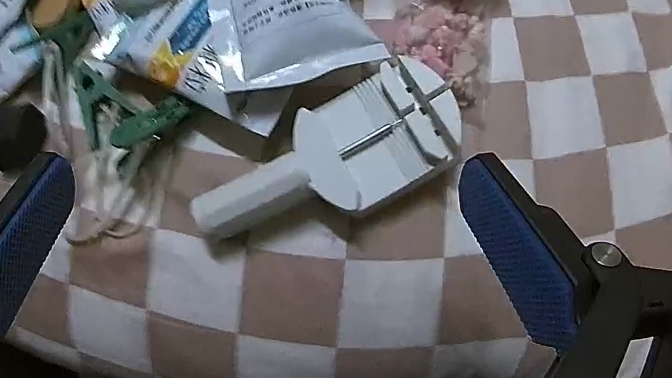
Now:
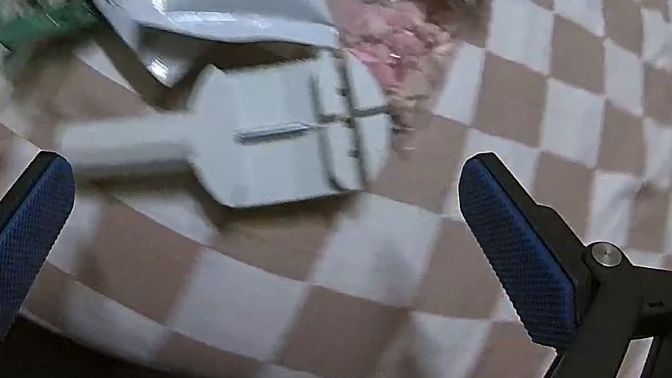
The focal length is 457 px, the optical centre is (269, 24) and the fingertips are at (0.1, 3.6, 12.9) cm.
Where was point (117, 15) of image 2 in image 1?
[207, 97]
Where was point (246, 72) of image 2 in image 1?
[328, 104]
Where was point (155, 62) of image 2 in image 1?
[251, 121]
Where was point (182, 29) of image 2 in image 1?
[265, 86]
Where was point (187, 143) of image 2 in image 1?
[300, 172]
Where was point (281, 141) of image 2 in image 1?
[375, 145]
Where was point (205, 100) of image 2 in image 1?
[302, 137]
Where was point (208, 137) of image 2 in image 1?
[315, 164]
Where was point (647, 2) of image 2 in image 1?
out of view
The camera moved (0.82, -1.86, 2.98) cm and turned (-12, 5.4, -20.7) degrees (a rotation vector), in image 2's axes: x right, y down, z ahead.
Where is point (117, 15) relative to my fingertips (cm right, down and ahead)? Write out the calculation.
Same point in image 1: (207, 97)
Lens distortion: small
With the camera's turn undone = (207, 97) rotated by (12, -5.4, 20.7) degrees = (159, -32)
Disparity in y = -32 − 15 = -47 px
Pixels from centre = -32 − 24 = -56 px
Depth = (focal length × move down − pixels from centre × move ahead) / disparity = (457 × (-1.86) − (-56) × 2.98) / (-47) = (-850.02 − (-166.88)) / (-47) = -683.14 / (-47) = 14.5 cm
Right of the camera ≈ -5.0 cm
Down from the camera ≈ -0.3 cm
Offset = (right, down, depth) − fingertips = (-5.0, -0.3, 14.5) − (0.1, 3.6, 12.9) = (-5.1, -3.9, 1.6) cm
Between the fingers? no
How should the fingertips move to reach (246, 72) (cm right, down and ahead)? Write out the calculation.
Same point in image 1: (328, 104)
Lens distortion: small
With the camera's turn undone = (328, 104) rotated by (12, -5.4, 20.7) degrees = (270, 17)
Disparity in y = 17 − 72 = -55 px
Pixels from centre = 17 − 24 = -7 px
Depth = (focal length × move down − pixels from centre × move ahead) / disparity = (457 × (-1.86) − (-7) × 2.98) / (-55) = (-850.02 − (-20.86)) / (-55) = -829.16 / (-55) = 15.1 cm
Right of the camera = (x − centre x) × depth / focal length = (246 − 269) × 15.1 / 457 = -0.8 cm
Down from the camera = (y − centre y) × depth / focal length = (72 − 24) × 15.1 / 457 = 1.6 cm
Offset = (right, down, depth) − fingertips = (-0.8, 1.6, 15.1) − (0.1, 3.6, 12.9) = (-0.9, -2.0, 2.2) cm
Between the fingers? no
